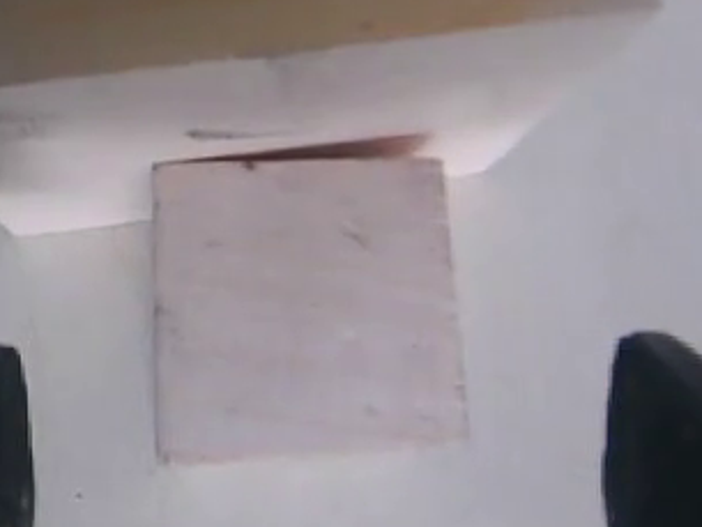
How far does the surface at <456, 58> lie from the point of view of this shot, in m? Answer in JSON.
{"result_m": 0.123}
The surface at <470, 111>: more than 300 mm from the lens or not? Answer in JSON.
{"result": false}
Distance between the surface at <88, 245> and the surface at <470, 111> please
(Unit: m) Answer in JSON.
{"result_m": 0.072}
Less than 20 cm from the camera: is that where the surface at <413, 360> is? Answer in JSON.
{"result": true}
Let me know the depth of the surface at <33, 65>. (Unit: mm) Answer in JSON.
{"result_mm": 110}
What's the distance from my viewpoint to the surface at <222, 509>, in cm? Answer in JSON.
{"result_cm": 18.3}
